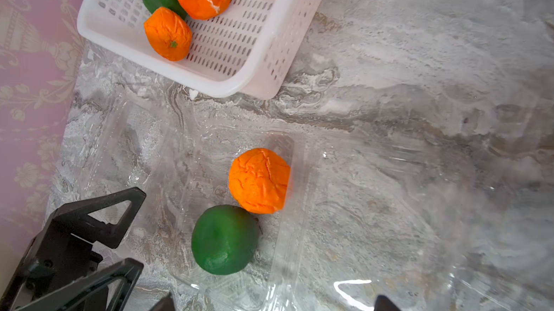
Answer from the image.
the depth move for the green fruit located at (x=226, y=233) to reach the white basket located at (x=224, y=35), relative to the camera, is farther
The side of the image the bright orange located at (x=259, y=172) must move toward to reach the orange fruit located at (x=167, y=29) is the left.
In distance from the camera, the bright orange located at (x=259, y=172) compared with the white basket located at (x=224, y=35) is closer.
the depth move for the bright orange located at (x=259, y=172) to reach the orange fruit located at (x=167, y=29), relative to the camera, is farther
